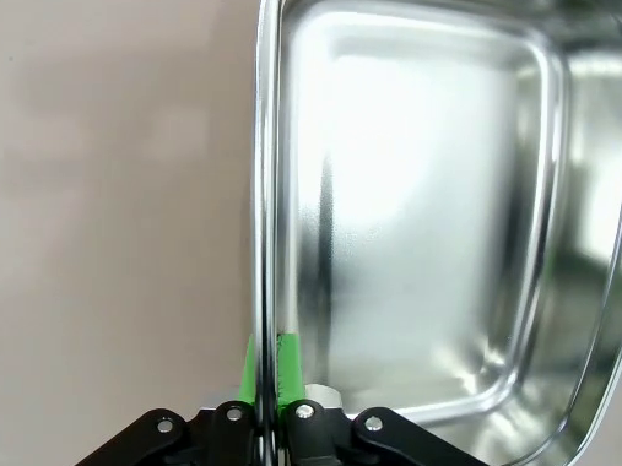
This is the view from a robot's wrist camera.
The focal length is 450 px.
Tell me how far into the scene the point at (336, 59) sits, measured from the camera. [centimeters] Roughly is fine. 16 cm from the camera.
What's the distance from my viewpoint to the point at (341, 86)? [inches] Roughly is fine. About 6 in.
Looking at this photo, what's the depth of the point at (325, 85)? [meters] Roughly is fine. 0.16 m.
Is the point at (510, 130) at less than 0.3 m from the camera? Yes
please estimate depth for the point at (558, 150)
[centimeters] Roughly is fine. The camera is 18 cm from the point at (558, 150).
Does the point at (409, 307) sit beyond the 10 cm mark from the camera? Yes
